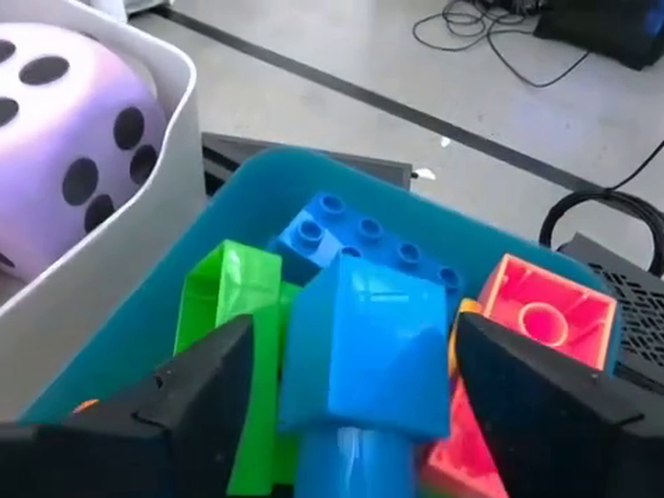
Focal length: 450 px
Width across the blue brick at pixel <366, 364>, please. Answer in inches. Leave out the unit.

1.3

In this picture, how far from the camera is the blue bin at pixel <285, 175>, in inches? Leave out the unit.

6.4

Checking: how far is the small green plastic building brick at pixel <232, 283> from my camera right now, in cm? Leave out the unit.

10.9

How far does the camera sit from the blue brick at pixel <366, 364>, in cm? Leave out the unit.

8.8

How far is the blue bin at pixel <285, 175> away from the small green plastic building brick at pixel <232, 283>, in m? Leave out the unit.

0.066

